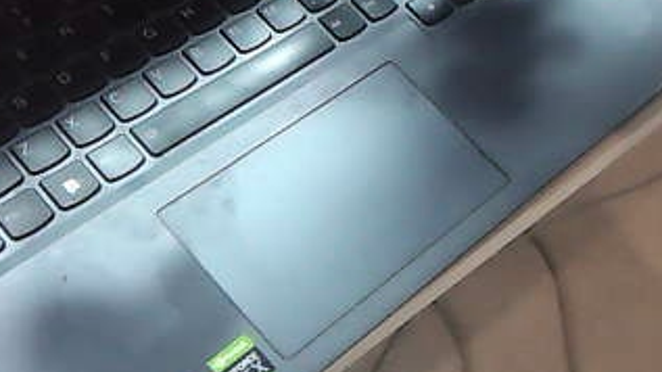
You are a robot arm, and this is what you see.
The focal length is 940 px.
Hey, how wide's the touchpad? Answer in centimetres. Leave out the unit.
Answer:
7.3
